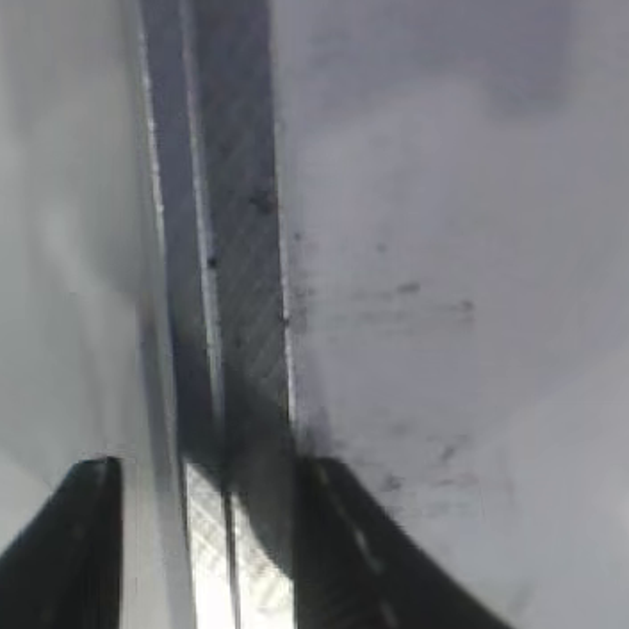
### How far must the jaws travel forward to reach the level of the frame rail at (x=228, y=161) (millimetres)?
6mm

